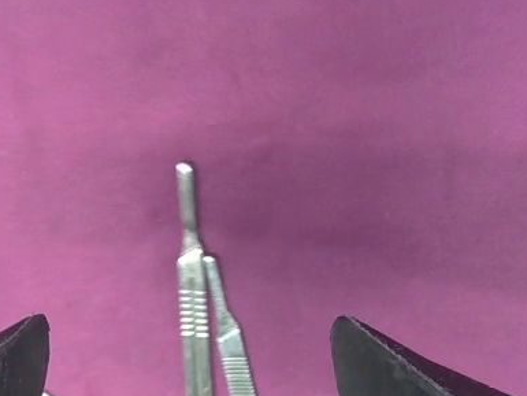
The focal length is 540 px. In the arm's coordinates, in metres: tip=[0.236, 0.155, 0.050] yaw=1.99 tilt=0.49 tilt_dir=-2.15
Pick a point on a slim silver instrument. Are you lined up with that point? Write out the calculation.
Slim silver instrument: at (190, 273)
Going straight down, the gripper lands at: (222, 265)
Error right in the image: about -0.012 m
Error up in the image: about -0.005 m
Image right, in the arm's axes = (cos(yaw), sin(yaw)) = (cos(1.99), sin(1.99)) = (-0.407, 0.913)
Image up, in the arm's axes = (-sin(yaw), cos(yaw)) = (-0.913, -0.407)
Move = error right * image right + error up * image up = -0.012 * (-0.407, 0.913) + (-0.005) * (-0.913, -0.407) = (0.009, -0.009) m
Goal = tip + move = (0.236, 0.155) + (0.009, -0.009) = (0.245, 0.146) m
Length of the move = sqrt(0.009^2 + (-0.009)^2) = 0.013 m
Lined up (within 0.02 m)? 0.013 < 0.02, so yes
